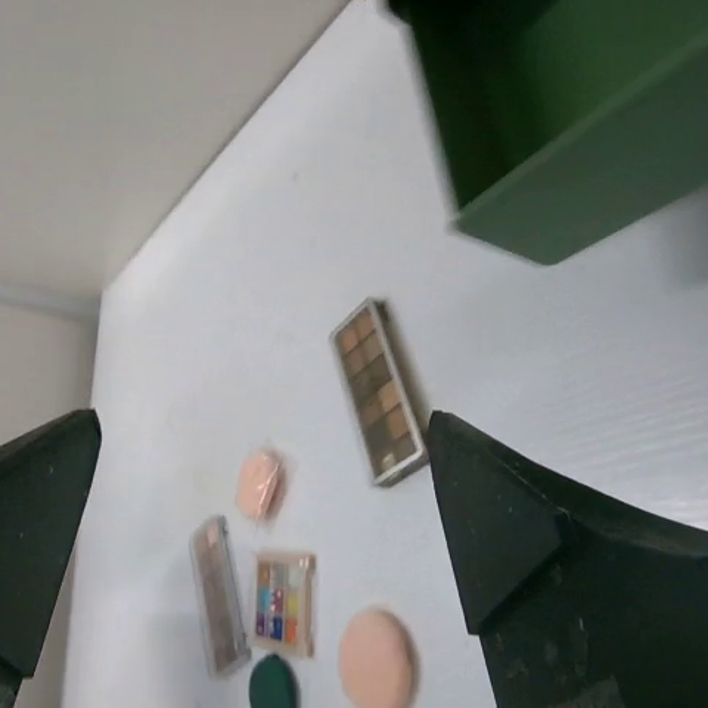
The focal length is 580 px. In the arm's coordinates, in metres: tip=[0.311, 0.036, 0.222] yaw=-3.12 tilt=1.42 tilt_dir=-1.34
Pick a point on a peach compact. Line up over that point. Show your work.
Peach compact: pixel (376, 657)
Where the gripper would land: (648, 506)
Error right in the image ≈ -0.177 m
Error up in the image ≈ -0.066 m
Image right, in the arm's axes = (cos(yaw), sin(yaw)) = (cos(-3.12), sin(-3.12)) = (-1.000, -0.022)
Image up, in the arm's axes = (-sin(yaw), cos(yaw)) = (0.022, -1.000)
Move = error right * image right + error up * image up = -0.177 * (-1.000, -0.022) + (-0.066) * (0.022, -1.000) = (0.176, 0.070) m
Goal = tip + move = (0.311, 0.036) + (0.176, 0.070) = (0.487, 0.106) m
Length of the move = sqrt(0.176^2 + 0.070^2) = 0.189 m
Already lined up (within 0.02 m)? 0.189 >= 0.02, so no
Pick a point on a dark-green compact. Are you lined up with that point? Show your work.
Dark-green compact: pixel (273, 686)
Where the gripper would land: (648, 506)
Error right in the image ≈ -0.288 m
Error up in the image ≈ -0.090 m
Image right, in the arm's axes = (cos(yaw), sin(yaw)) = (cos(-3.12), sin(-3.12)) = (-1.000, -0.022)
Image up, in the arm's axes = (-sin(yaw), cos(yaw)) = (0.022, -1.000)
Move = error right * image right + error up * image up = -0.288 * (-1.000, -0.022) + (-0.090) * (0.022, -1.000) = (0.286, 0.096) m
Goal = tip + move = (0.311, 0.036) + (0.286, 0.096) = (0.597, 0.132) m
Length of the move = sqrt(0.286^2 + 0.096^2) = 0.302 m
Lined up (within 0.02 m)? 0.302 >= 0.02, so no
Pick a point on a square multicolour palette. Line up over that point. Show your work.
Square multicolour palette: pixel (285, 602)
Where the gripper would land: (648, 506)
Error right in the image ≈ -0.277 m
Error up in the image ≈ -0.033 m
Image right, in the arm's axes = (cos(yaw), sin(yaw)) = (cos(-3.12), sin(-3.12)) = (-1.000, -0.022)
Image up, in the arm's axes = (-sin(yaw), cos(yaw)) = (0.022, -1.000)
Move = error right * image right + error up * image up = -0.277 * (-1.000, -0.022) + (-0.033) * (0.022, -1.000) = (0.276, 0.039) m
Goal = tip + move = (0.311, 0.036) + (0.276, 0.039) = (0.587, 0.075) m
Length of the move = sqrt(0.276^2 + 0.039^2) = 0.279 m
Already lined up (within 0.02 m)? 0.279 >= 0.02, so no
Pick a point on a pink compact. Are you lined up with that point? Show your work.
Pink compact: pixel (260, 483)
Where the gripper would land: (648, 506)
Error right in the image ≈ -0.297 m
Error up in the image ≈ 0.061 m
Image right, in the arm's axes = (cos(yaw), sin(yaw)) = (cos(-3.12), sin(-3.12)) = (-1.000, -0.022)
Image up, in the arm's axes = (-sin(yaw), cos(yaw)) = (0.022, -1.000)
Move = error right * image right + error up * image up = -0.297 * (-1.000, -0.022) + 0.061 * (0.022, -1.000) = (0.298, -0.054) m
Goal = tip + move = (0.311, 0.036) + (0.298, -0.054) = (0.609, -0.018) m
Length of the move = sqrt(0.298^2 + (-0.054)^2) = 0.303 m
Lined up (within 0.02 m)? 0.303 >= 0.02, so no
